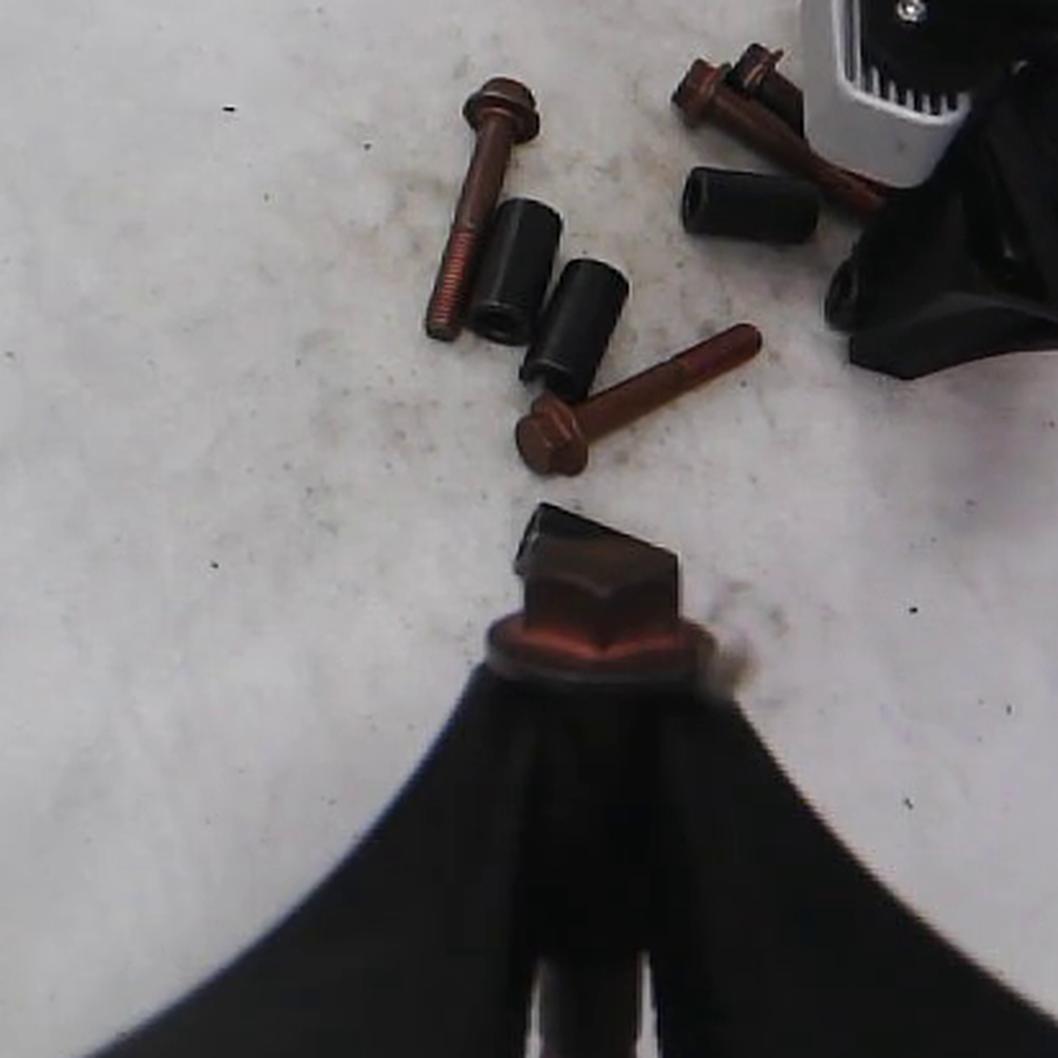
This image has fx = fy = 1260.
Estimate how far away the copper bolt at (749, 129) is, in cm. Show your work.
Real size ≈ 6.1 cm
Endpoints: (685, 77), (853, 213)
Apparent size = √((853 - 685)² + (213 - 77)²) = 216 px
Depth = focal length × real size / apparent size = 1260 × 6.1 / 216 = 35.6 cm
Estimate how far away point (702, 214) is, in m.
0.336
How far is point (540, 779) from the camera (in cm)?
10.1
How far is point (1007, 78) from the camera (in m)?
0.241
